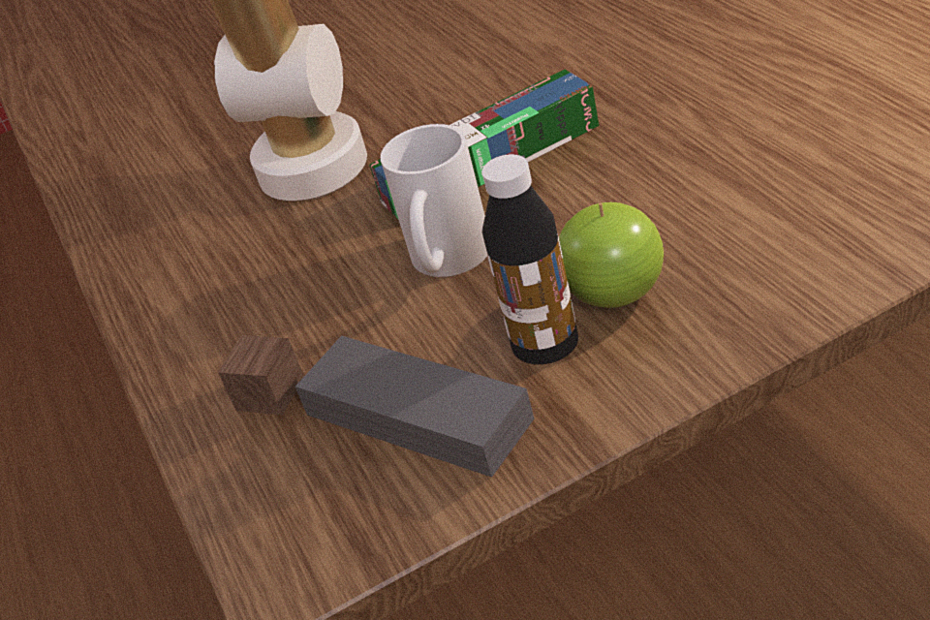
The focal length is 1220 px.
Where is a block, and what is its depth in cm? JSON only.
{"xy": [418, 404], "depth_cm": 81.2}
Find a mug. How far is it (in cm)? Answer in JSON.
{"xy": [436, 199], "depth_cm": 91.1}
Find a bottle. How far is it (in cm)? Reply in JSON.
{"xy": [527, 264], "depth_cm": 80.1}
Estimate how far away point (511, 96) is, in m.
1.06
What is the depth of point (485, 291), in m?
0.93
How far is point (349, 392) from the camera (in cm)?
83.5
